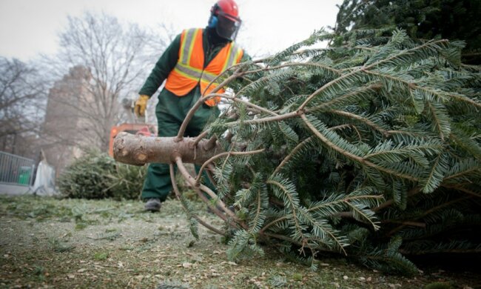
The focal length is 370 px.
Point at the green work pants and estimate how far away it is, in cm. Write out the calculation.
Pixel: (171, 128)
Edge pixels: (153, 196), (197, 87)
Apparent size = sqrt((197 - 153)**2 + (196 - 87)**2) = 118 px
True size ~ 92.3 cm
Distance from the camera = focal length * true size / apparent size = 370 * 92.3 / 118 = 289.4 cm
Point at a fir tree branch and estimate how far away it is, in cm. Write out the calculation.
Pixel: (354, 155)
Edge pixels: (300, 115), (416, 179)
Apparent size = sqrt((416 - 300)**2 + (179 - 115)**2) = 132 px
True size ~ 46.4 cm
Distance from the camera = focal length * true size / apparent size = 370 * 46.4 / 132 = 130.1 cm
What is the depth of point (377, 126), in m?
1.398
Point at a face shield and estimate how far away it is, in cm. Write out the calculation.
Pixel: (227, 26)
Edge pixels: (219, 11), (234, 38)
Apparent size = sqrt((234 - 219)**2 + (38 - 11)**2) = 31 px
True size ~ 24.6 cm
Distance from the camera = focal length * true size / apparent size = 370 * 24.6 / 31 = 293.6 cm
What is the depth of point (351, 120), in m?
1.460
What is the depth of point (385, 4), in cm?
181.2
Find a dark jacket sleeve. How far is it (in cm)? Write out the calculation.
Pixel: (162, 68)
Edge pixels: (146, 95), (180, 35)
Apparent size = sqrt((180 - 146)**2 + (95 - 35)**2) = 69 px
True size ~ 54.6 cm
Distance from the camera = focal length * true size / apparent size = 370 * 54.6 / 69 = 292.8 cm
